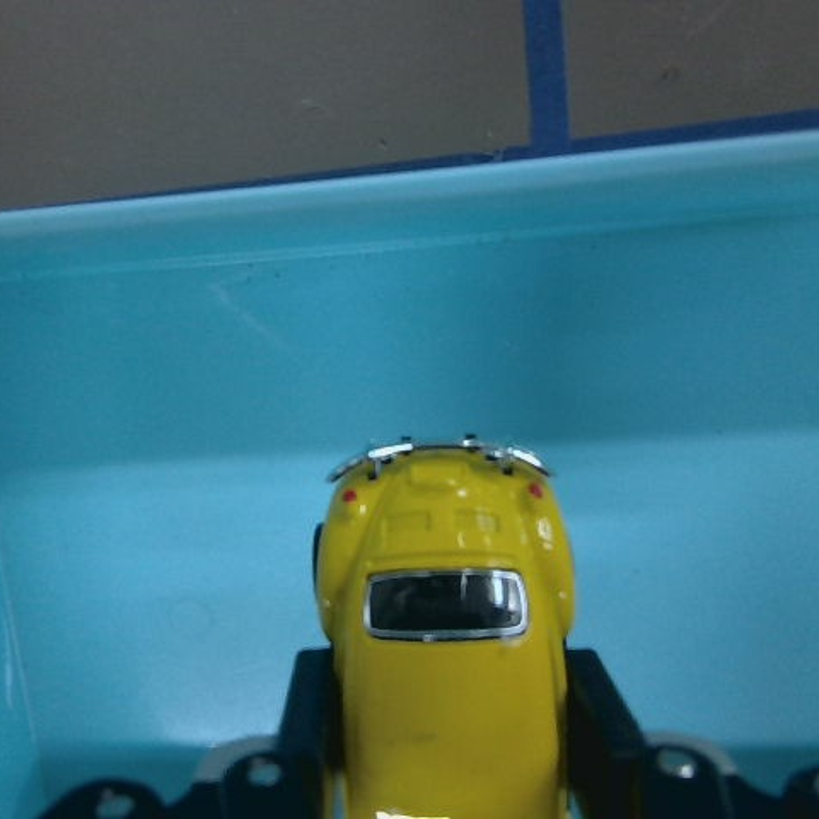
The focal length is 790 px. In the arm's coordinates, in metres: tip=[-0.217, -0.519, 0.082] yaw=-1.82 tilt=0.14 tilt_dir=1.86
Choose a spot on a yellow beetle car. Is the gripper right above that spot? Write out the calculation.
Yellow beetle car: pixel (444, 647)
Going straight down, the gripper lands at: (447, 700)
Offset right in the picture ≈ 0.001 m
Offset up in the picture ≈ 0.025 m
Picture right, in the arm's axes = (cos(yaw), sin(yaw)) = (cos(-1.82), sin(-1.82)) = (-0.247, -0.969)
Picture up, in the arm's axes = (-sin(yaw), cos(yaw)) = (0.969, -0.247)
Move = offset right · picture right + offset up · picture up = 0.001 · (-0.247, -0.969) + 0.025 · (0.969, -0.247) = (0.024, -0.007) m
Target = tip + move = (-0.217, -0.519) + (0.024, -0.007) = (-0.193, -0.526) m
Length of the move = √(0.024² + (-0.007)²) = 0.025 m
Lined up (within 0.02 m)? 0.025 ≥ 0.02, so no
